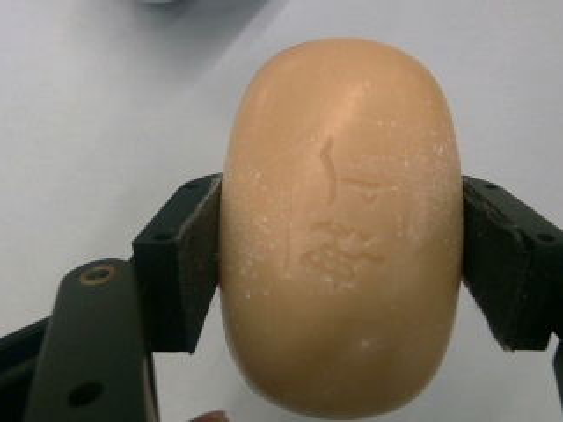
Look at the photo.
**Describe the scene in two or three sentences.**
A black two-fingered gripper holds a rounded, tan object between its padded jaws. The background is a plain, pale grey-white surface. Part of another object and its shadow show at the top left edge, and a small brownish thing peeks in at the bottom.

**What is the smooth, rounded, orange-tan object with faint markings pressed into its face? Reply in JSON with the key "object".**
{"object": "bar of soap"}

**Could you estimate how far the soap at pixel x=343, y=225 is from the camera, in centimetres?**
7.6 cm

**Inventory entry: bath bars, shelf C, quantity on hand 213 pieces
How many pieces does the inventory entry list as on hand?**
The entry lists 213 pieces on hand.

